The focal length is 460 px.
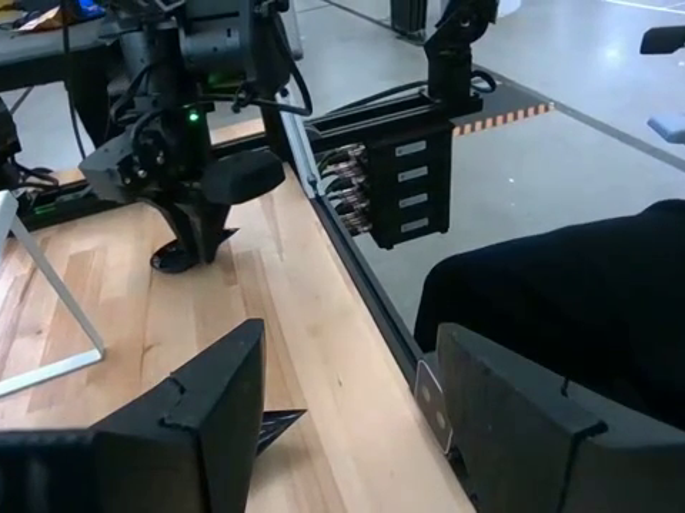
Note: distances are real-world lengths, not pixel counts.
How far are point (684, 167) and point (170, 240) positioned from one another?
218.9 cm

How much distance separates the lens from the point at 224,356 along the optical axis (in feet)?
0.270

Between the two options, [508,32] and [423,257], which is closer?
[423,257]

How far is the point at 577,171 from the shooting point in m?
2.037

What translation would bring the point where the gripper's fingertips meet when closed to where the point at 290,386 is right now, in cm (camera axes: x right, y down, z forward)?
(-4.1, 7.3, 21.8)

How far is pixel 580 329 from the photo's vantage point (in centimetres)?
60.9

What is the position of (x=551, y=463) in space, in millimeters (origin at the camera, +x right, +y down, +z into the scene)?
(29, 29, 66)

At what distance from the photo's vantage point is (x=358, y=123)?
2.109 ft

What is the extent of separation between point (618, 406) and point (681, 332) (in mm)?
593

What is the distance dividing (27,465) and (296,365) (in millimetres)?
315

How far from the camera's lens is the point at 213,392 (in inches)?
2.71

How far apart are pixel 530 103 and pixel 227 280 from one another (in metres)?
2.545

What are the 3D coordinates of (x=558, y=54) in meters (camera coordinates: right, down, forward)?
(1.404, -1.318, 3.097)

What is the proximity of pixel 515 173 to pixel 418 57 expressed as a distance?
1487 mm

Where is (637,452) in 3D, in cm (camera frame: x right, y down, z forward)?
(3.2, 2.1, 5.1)

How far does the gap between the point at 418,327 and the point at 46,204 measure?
597mm

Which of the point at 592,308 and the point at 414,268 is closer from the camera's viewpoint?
the point at 592,308

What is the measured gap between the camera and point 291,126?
544mm

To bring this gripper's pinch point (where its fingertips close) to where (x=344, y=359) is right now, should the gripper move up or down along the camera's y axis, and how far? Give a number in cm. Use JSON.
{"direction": "down", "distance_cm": 5.6}

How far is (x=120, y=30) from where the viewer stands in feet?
1.134

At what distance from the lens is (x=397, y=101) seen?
681 mm

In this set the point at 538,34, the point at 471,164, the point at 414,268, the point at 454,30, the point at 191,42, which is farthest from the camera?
the point at 538,34

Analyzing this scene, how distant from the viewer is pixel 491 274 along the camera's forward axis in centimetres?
68.1

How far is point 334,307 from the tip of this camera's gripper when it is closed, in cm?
27.9

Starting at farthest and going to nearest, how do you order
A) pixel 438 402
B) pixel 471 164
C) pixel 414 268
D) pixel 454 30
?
pixel 471 164, pixel 414 268, pixel 454 30, pixel 438 402

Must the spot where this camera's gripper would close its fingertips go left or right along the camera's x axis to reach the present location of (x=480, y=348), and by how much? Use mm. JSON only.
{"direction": "right", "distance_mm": 23}

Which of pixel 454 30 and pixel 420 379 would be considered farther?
pixel 454 30
